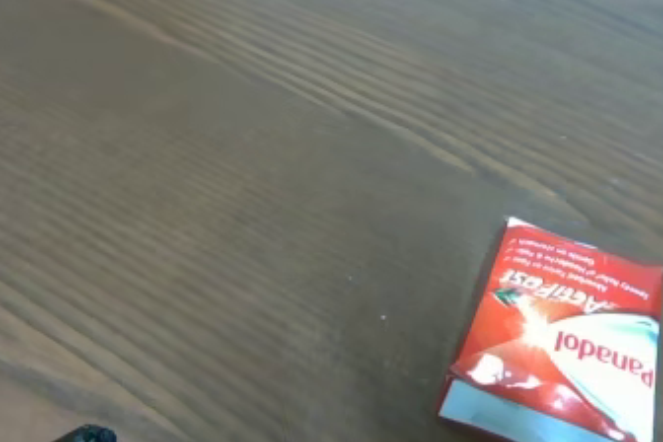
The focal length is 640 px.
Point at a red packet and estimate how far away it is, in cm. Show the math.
Location: (555, 368)
Edges: (474, 321), (654, 380)
Size in the image = √((654 - 474)² + (380 - 321)²) = 189 px
Actual size ≈ 6.6 cm
Distance = focal length × actual size / size in the image = 640 × 6.6 / 189 = 22.3 cm
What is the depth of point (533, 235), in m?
0.260
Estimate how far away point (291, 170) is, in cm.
31.3
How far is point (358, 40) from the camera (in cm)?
39.6
